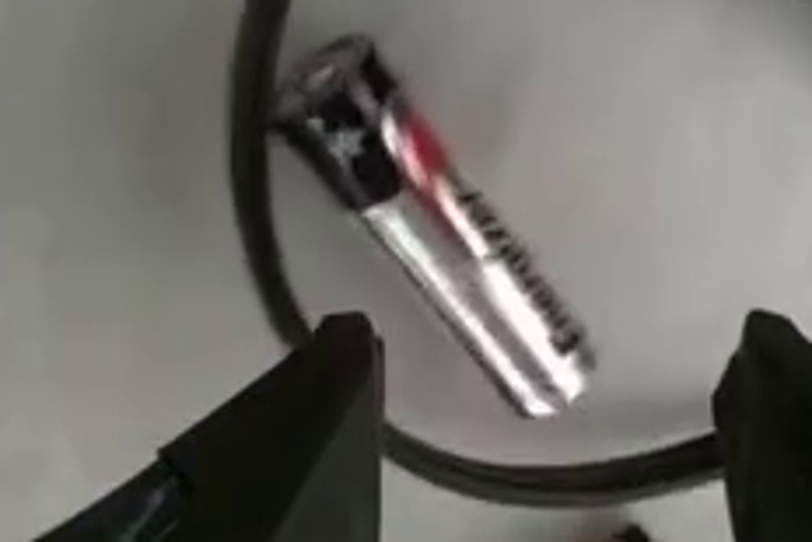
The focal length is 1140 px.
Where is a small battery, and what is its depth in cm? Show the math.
Location: (348, 120)
Endpoints: (399, 260), (483, 197)
Apparent size = √((483 - 399)² + (260 - 197)²) = 105 px
Physical size ≈ 1.2 cm
Depth = focal length · physical size / apparent size = 1140 · 1.2 / 105 = 13.0 cm
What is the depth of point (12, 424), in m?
0.131
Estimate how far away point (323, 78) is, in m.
0.122
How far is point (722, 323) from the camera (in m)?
0.152
